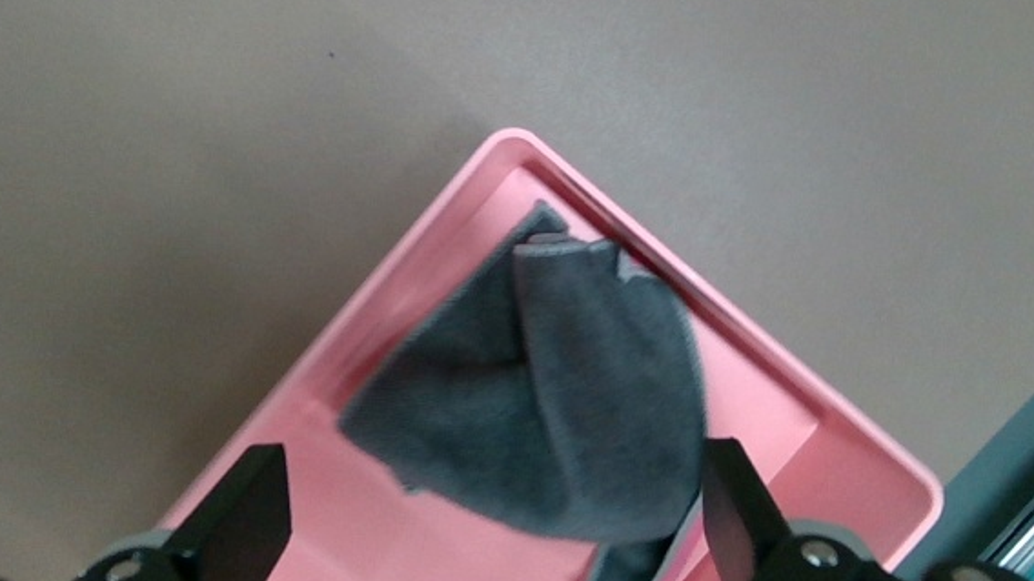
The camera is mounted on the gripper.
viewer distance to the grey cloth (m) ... 0.36
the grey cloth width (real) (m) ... 0.17
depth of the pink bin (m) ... 0.39
